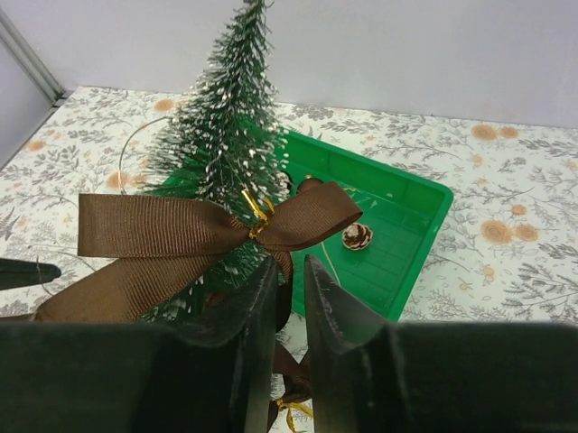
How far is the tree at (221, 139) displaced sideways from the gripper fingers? 26 millimeters left.
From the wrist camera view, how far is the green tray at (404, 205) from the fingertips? About 411 millimeters.
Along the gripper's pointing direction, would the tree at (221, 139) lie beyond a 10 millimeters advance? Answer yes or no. Yes.
